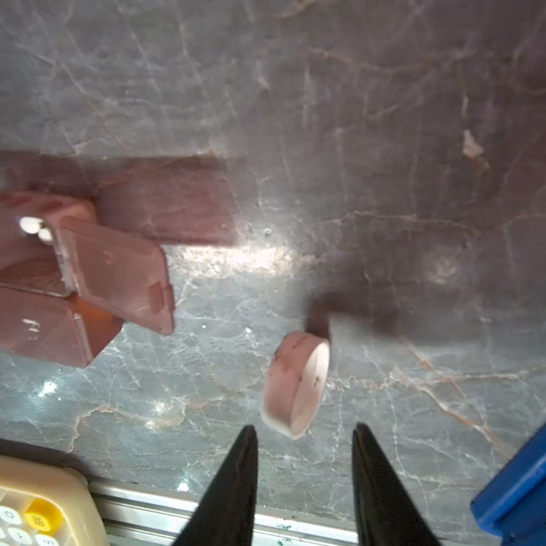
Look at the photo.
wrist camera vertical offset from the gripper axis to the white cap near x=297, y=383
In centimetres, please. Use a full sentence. For the arm to point straight at the white cap near x=297, y=383, its up/down shift in the gripper's own frame is 1.3 centimetres up.
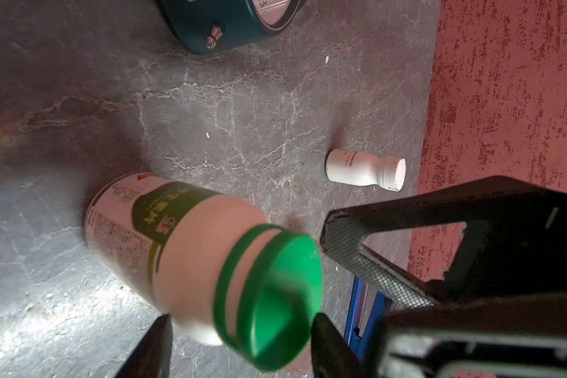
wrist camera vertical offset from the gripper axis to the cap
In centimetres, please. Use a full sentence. For the arm to point straight at the cap, its up/down shift in the gripper's own frame is 1.9 centimetres up.
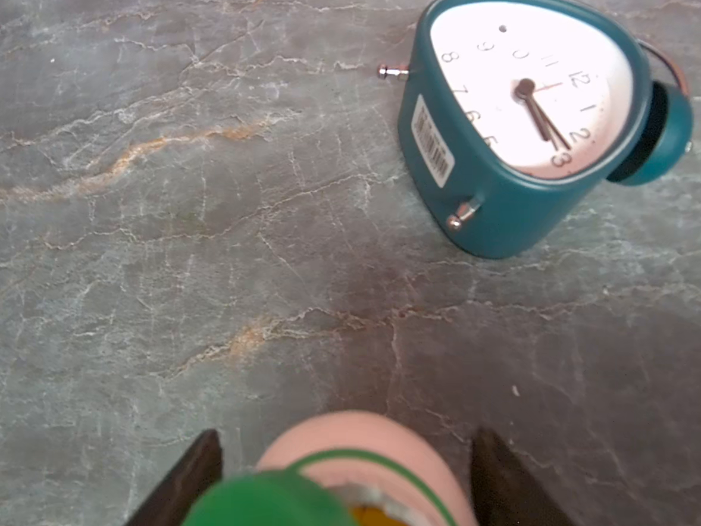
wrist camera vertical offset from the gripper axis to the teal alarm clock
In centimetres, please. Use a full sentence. For the arm to point straight at the teal alarm clock, its up/down shift in the gripper's own frame is 5.2 centimetres up.
